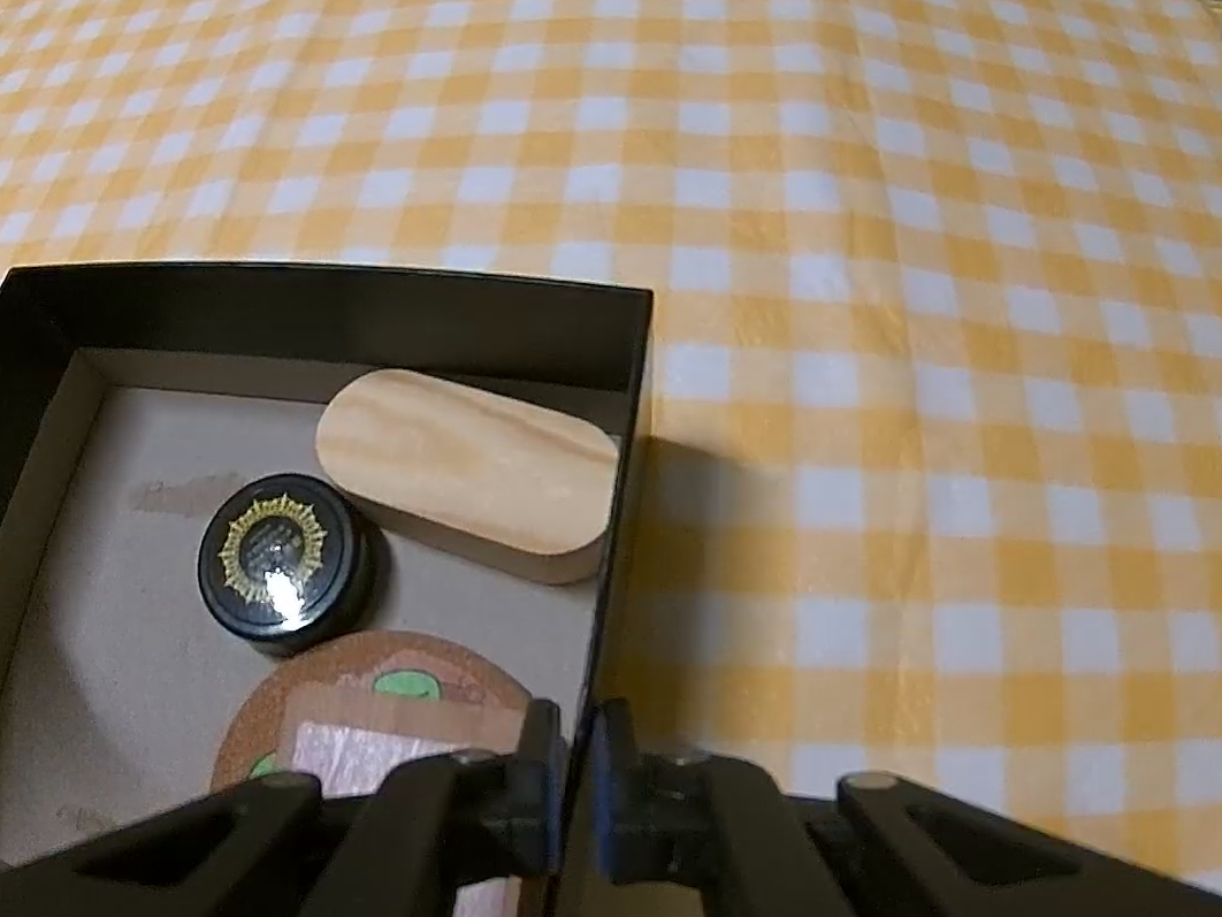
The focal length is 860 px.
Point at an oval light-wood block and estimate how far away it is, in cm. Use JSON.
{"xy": [510, 483], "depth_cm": 21.8}
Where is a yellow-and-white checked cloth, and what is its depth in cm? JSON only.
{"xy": [1040, 494], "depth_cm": 23.4}
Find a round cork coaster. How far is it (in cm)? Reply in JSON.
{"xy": [407, 665], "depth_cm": 21.7}
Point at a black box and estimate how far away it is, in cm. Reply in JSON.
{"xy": [24, 629], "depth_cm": 23.5}
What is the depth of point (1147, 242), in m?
0.273
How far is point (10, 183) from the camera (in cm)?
33.6
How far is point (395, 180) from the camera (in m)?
0.304
